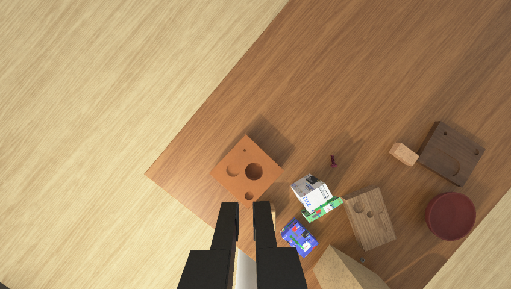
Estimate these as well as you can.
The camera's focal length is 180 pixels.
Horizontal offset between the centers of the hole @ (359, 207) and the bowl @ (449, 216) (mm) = 236
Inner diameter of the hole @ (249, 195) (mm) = 20
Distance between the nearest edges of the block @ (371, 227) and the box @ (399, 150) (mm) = 92
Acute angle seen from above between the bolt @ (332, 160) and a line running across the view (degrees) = 78
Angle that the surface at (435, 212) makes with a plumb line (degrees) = 90
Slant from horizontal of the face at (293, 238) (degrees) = 0
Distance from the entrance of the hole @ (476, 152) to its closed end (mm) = 5
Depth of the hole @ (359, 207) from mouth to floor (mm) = 7
